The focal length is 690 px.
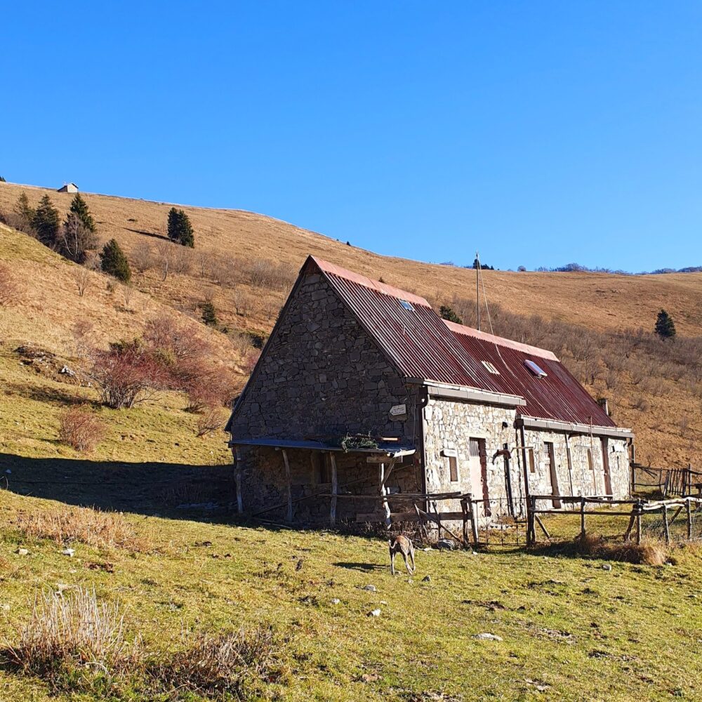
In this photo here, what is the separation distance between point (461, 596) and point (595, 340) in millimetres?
70772

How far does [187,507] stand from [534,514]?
32.5ft

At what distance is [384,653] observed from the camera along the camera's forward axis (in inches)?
311

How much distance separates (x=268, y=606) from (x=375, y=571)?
3.94 m

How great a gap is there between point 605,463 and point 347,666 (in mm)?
24730

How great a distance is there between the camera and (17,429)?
2425cm

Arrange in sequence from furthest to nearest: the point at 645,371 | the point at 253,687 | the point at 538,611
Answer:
the point at 645,371 > the point at 538,611 > the point at 253,687

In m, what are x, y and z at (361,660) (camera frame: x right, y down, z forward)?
(0.12, 3.40, 7.56)

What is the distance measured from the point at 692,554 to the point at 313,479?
9.64 meters

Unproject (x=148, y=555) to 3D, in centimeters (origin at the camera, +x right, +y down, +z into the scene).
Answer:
(-328, 331, 1112)

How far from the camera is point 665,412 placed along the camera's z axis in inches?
2217

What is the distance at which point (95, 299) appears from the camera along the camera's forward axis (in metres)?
50.3

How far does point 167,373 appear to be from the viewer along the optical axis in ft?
124

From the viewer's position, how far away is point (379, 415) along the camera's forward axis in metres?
18.6

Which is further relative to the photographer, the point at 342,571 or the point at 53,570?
the point at 342,571

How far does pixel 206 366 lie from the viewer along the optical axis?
4109cm

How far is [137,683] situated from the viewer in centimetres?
604

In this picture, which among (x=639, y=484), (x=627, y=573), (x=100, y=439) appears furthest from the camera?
(x=639, y=484)

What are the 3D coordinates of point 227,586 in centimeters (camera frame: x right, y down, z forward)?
(-178, 338, 987)

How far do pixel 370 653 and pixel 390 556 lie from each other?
5309mm

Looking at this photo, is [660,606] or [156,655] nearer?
[156,655]

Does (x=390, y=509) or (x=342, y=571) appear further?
(x=390, y=509)

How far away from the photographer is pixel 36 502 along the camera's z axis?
1545 cm
